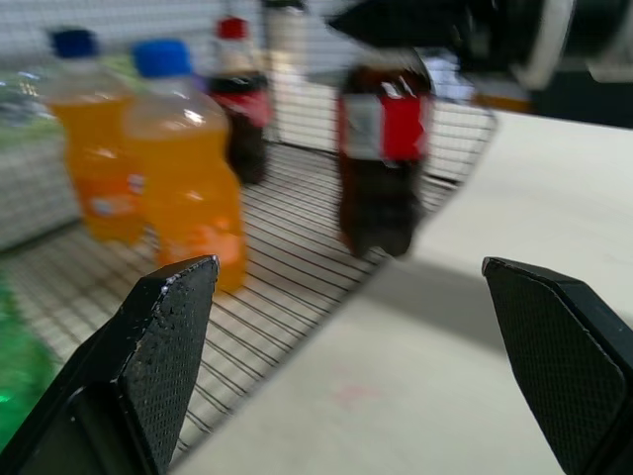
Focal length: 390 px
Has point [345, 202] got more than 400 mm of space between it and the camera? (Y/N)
N

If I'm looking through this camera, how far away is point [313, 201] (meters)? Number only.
0.383

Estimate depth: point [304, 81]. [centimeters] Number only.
80.6

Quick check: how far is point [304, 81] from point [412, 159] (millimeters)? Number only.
636

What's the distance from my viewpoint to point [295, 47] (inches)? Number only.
29.8

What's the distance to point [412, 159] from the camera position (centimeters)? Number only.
24.0

